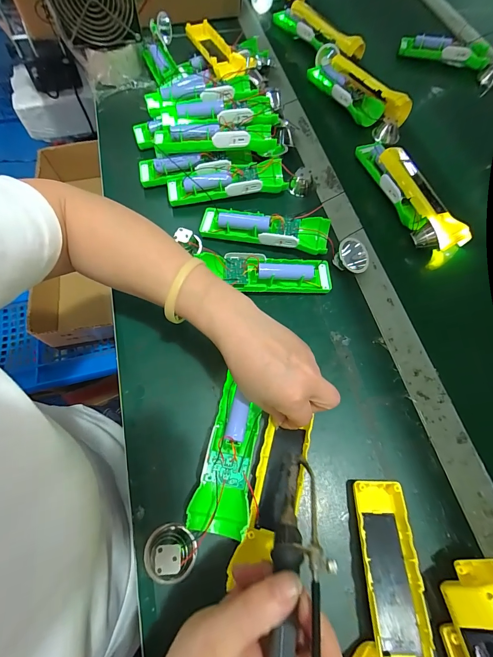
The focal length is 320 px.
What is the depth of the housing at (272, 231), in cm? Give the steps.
Opposite edges: (200, 226), (328, 237)
Real size ≈ 16.7 cm
Apparent size = √((328 − 200)² + (237 − 226)²) = 128 px
Distance from the camera = focal length × real size ÷ apparent size = 320 × 16.7 ÷ 128 = 41.8 cm
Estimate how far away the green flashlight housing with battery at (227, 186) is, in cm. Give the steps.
Opposite edges: (167, 190), (283, 174)
Real size ≈ 16.3 cm
Apparent size = √((283 − 167)² + (190 − 174)²) = 117 px
Distance from the camera = focal length × real size ÷ apparent size = 320 × 16.3 ÷ 117 = 44.6 cm
